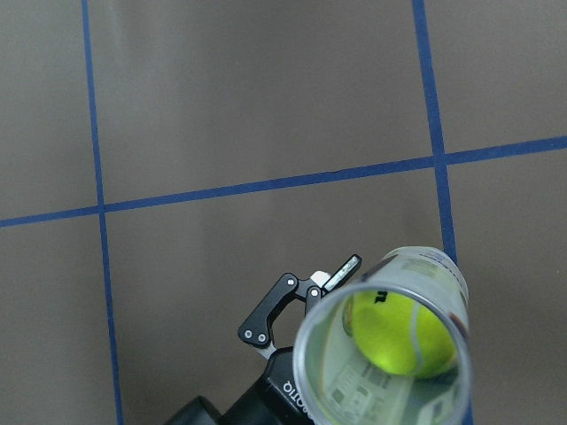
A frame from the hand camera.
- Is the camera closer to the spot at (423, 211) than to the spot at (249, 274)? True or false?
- True
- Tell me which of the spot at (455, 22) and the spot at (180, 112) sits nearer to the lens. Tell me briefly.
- The spot at (455, 22), I think.
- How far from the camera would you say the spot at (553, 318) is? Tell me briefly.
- Somewhere near 32.8cm.
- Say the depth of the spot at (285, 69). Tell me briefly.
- Somewhere near 41.4cm.
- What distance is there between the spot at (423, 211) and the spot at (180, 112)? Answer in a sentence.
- I get 28.4cm.
